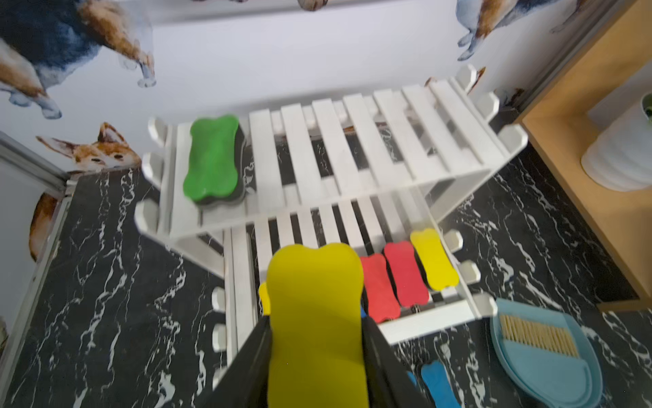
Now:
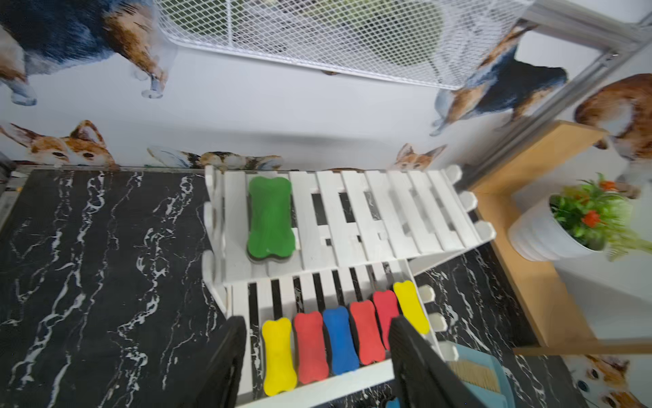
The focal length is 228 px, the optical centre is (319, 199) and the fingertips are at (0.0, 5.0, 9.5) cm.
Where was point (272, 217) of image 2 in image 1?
[213, 156]
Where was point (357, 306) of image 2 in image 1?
[366, 261]
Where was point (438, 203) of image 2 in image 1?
[445, 120]
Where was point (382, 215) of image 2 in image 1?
[363, 143]
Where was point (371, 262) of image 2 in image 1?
[345, 197]
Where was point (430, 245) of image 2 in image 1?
[430, 169]
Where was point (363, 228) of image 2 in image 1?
[336, 161]
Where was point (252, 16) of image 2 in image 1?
out of view
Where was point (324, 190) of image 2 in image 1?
[288, 128]
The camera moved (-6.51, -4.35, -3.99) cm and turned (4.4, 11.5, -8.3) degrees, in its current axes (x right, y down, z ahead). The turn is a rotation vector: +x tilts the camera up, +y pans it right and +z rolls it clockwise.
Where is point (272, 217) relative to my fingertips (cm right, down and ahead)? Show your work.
In image 1: (213, 156)
Lens distortion: small
With the camera's turn undone = (213, 156) rotated by (-4.4, -11.5, 8.3) degrees = (160, 150)
Shift in x = 160 - 272 = -112 px
Pixels from centre = 160 - 319 = -159 px
Depth = (focal length · move right - pixels from centre · move ahead) / shift = (228 · (-6.51) - (-159) · (-3.99)) / (-112) = (-1484.28 - 634.41) / (-112) = -2118.69 / (-112) = 18.9 cm
Right of the camera = (x - centre x) · depth / focal length = (272 - 319) · 18.9 / 228 = -3.9 cm
Down from the camera = (y - centre y) · depth / focal length = (217 - 199) · 18.9 / 228 = 1.5 cm
From the fingertips = (right, down, depth) - fingertips = (-3.9, 1.5, 18.9) - (0.0, 5.0, 9.5) = (-3.9, -3.5, 9.4) cm
Would the fingertips close on that exact spot? no
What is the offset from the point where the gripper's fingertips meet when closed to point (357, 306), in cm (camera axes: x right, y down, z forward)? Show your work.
In image 1: (366, 261)
Lens distortion: small
With the camera's turn undone = (366, 261) rotated by (-4.4, -11.5, 8.3) degrees = (310, 282)
Shift in x = 310 - 357 = -47 px
Pixels from centre = 310 - 319 = -9 px
Depth = (focal length · move right - pixels from centre · move ahead) / shift = (228 · (-6.51) - (-9) · (-3.99)) / (-47) = (-1484.28 - 35.91) / (-47) = -1520.19 / (-47) = 32.3 cm
Right of the camera ≈ 5.4 cm
Down from the camera ≈ 14.2 cm
From the fingertips = (right, down, depth) - fingertips = (5.4, 14.2, 32.3) - (0.0, 5.0, 9.5) = (5.4, 9.2, 22.8) cm
Would the fingertips close on that exact spot? no
